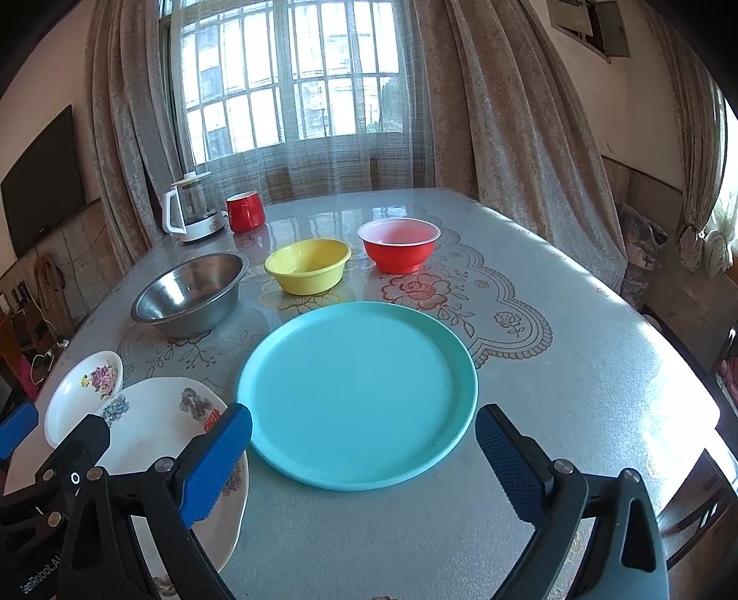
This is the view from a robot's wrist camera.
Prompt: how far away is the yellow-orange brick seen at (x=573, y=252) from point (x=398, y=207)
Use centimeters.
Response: can't see any yellow-orange brick

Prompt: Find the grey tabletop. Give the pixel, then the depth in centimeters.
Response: (x=577, y=369), 22.5 centimetres

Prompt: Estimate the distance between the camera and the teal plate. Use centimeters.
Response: 22.3 centimetres

